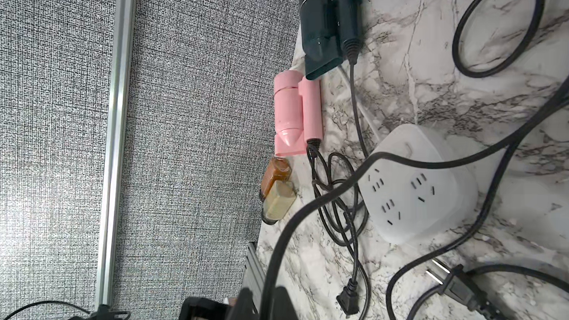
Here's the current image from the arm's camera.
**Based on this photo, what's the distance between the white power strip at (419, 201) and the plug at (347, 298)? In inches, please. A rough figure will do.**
7 inches

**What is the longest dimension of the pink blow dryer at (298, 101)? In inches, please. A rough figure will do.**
6 inches

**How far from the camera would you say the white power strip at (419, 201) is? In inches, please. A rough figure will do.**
9 inches

